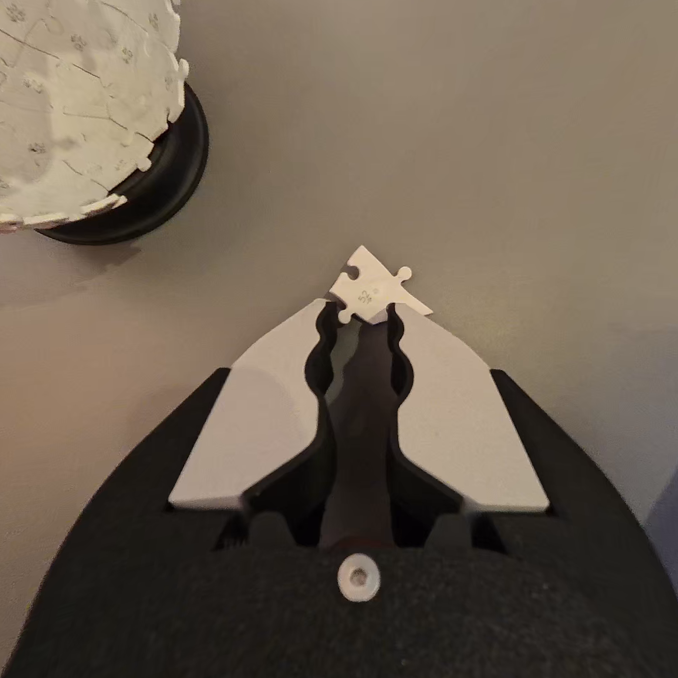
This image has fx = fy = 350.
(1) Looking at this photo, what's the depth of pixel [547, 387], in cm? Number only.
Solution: 14.0
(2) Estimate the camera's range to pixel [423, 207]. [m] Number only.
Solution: 0.152
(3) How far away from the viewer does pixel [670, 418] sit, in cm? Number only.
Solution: 13.6
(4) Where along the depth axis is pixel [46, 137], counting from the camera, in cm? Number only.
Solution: 15.2
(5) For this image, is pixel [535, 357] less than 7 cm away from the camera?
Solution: nope
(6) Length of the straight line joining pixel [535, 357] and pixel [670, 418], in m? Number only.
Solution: 0.061
